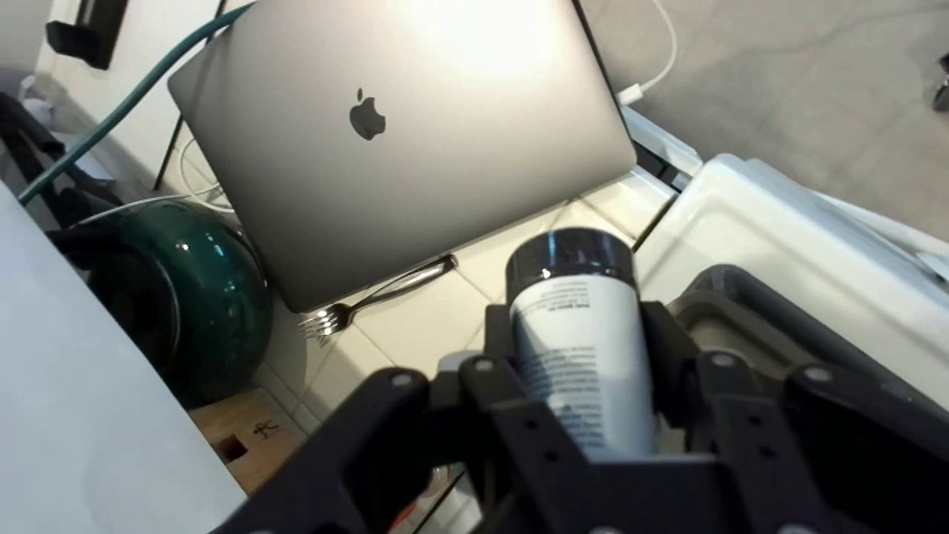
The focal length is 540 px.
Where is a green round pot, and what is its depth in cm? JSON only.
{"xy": [200, 290], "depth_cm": 51.1}
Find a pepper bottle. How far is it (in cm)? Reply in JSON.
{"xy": [586, 363], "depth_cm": 13.6}
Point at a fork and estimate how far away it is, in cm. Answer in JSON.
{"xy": [386, 294], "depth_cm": 49.9}
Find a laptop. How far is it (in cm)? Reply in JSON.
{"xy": [415, 148], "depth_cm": 43.4}
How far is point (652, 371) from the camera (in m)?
0.153
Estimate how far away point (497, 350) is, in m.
0.135
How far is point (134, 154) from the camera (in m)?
0.663
